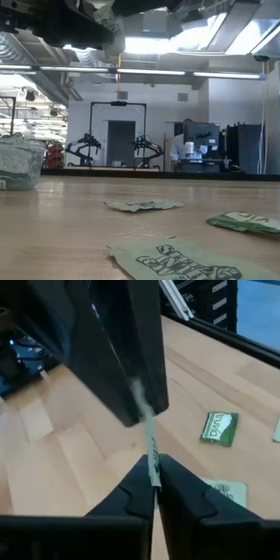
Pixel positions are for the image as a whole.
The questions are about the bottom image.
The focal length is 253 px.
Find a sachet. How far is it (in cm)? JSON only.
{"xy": [152, 470], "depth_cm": 8.5}
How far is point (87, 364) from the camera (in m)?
0.089
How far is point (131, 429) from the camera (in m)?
0.371
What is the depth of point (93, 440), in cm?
38.0
